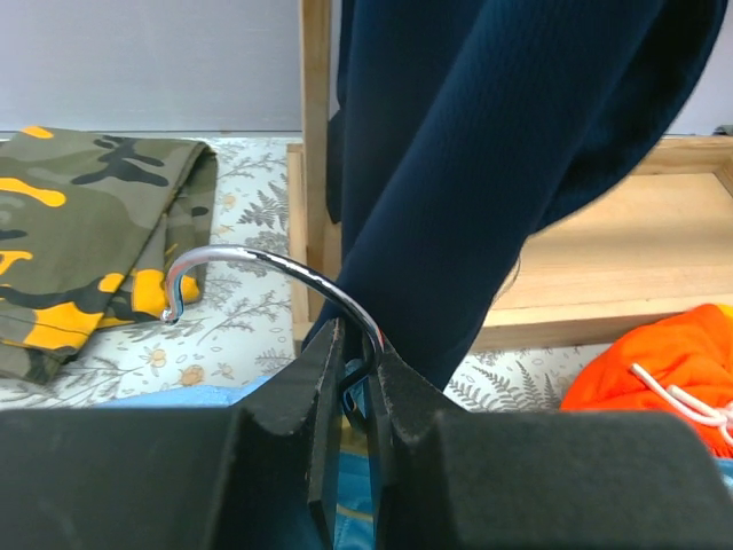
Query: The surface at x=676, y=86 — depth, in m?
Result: about 0.092 m
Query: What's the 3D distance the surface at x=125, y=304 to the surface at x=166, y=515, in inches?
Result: about 16.3 in
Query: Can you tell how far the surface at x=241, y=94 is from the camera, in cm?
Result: about 55.1 cm
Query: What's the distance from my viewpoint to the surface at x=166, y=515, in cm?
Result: about 2.9 cm
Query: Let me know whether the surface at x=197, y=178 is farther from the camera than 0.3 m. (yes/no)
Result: yes
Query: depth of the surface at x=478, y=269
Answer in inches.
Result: about 4.8 in
